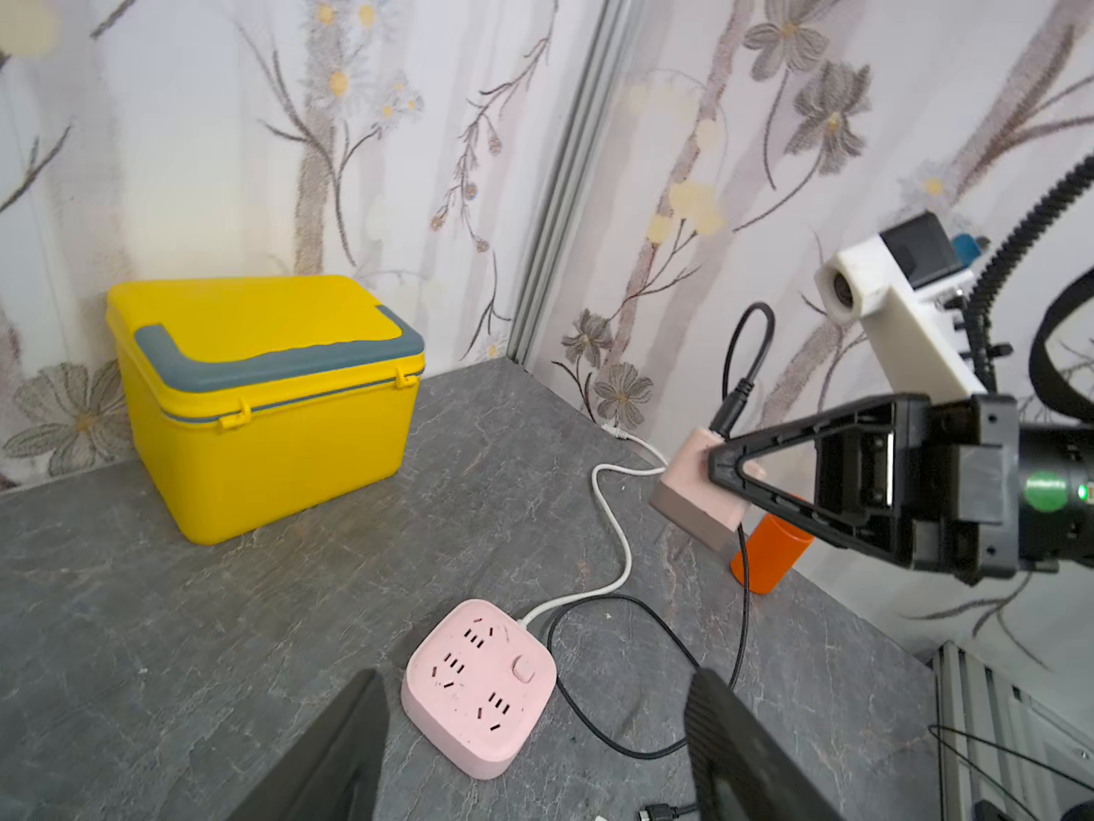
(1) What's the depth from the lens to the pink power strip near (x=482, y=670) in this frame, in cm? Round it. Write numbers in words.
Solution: thirty-six centimetres
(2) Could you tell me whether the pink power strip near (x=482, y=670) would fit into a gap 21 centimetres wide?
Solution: yep
